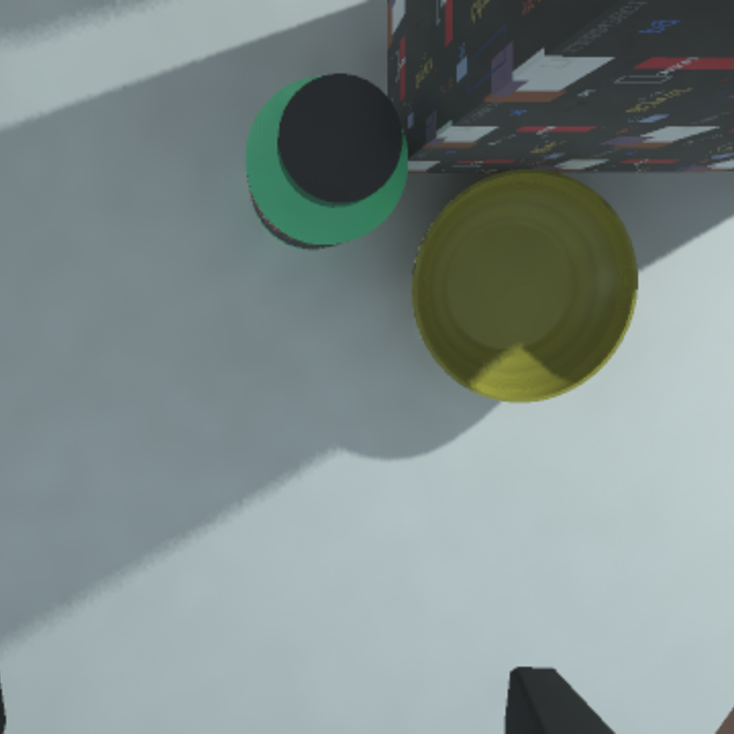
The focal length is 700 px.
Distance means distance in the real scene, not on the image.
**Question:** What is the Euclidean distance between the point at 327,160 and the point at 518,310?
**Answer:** 0.15 metres

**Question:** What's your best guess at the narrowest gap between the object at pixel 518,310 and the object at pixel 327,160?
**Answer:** 0.02 metres

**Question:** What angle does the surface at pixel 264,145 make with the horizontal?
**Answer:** 65°

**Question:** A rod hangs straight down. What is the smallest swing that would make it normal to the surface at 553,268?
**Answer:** 0°

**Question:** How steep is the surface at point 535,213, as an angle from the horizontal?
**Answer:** 32°

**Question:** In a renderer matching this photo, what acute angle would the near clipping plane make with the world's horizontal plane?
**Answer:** 12°

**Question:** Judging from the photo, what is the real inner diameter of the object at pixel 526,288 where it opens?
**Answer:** 0.09 metres

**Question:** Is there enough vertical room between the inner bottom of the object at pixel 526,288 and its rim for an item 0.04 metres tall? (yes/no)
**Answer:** no

